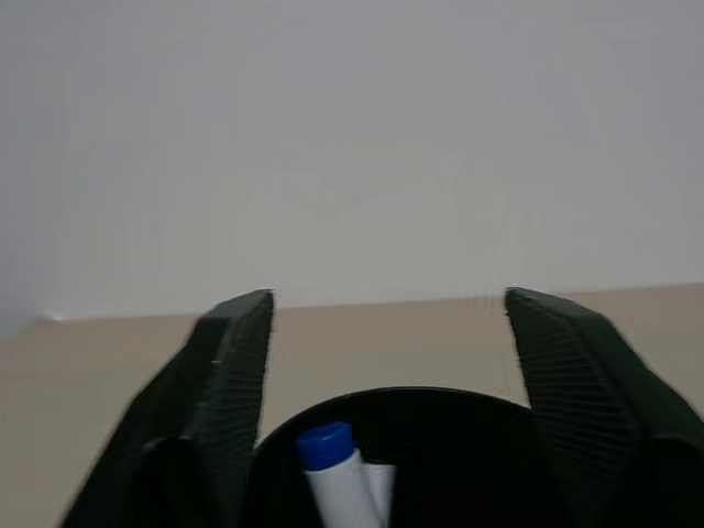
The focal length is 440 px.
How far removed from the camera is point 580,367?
70 mm

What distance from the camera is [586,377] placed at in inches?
2.69

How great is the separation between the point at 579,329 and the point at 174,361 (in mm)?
67

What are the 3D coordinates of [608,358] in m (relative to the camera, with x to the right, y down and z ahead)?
(0.040, 0.014, 0.067)

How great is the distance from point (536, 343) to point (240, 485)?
0.203 feet

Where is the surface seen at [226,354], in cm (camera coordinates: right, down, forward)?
(-2.0, 1.4, 6.8)

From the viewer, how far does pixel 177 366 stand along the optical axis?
66mm

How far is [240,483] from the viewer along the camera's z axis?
0.07 meters

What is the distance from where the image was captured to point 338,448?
187 millimetres

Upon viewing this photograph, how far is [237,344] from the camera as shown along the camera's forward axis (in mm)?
72

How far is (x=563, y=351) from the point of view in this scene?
75 millimetres

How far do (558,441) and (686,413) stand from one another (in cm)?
2.2

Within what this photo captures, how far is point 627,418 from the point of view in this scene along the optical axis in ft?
0.20

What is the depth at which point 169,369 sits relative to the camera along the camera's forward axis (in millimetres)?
65

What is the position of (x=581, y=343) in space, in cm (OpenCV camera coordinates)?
(3.7, 1.3, 7.1)
